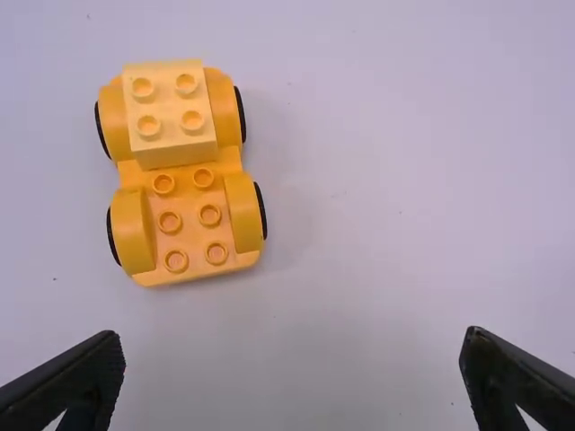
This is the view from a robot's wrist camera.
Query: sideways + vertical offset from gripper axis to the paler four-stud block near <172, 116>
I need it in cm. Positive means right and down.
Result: (-4.6, -4.9)
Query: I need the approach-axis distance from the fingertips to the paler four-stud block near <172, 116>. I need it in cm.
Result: 7.0
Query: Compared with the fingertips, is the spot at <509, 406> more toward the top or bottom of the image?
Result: bottom
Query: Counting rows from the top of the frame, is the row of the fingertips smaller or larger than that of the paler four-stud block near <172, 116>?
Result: larger
